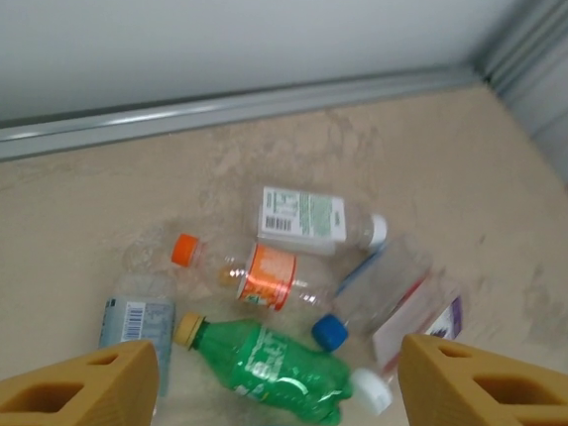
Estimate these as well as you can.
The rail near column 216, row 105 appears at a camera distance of 51.7 cm.
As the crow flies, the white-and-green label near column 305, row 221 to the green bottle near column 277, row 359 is 15.0 cm.
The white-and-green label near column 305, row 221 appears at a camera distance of 41.5 cm.
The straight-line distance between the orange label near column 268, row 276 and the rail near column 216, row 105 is 27.1 cm.
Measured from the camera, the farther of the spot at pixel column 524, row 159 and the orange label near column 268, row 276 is the spot at pixel column 524, row 159.
